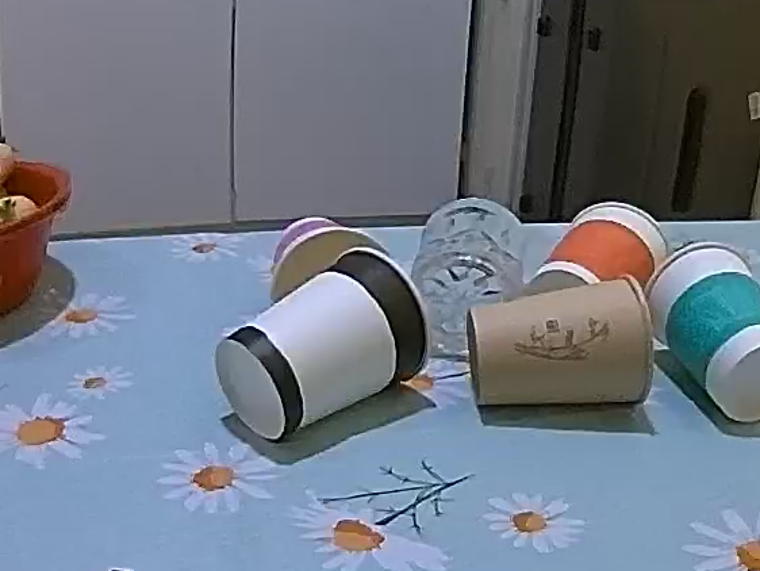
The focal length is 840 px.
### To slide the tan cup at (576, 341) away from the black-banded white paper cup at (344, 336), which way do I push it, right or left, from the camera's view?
right

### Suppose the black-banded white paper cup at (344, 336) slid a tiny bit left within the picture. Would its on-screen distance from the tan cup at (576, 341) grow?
yes

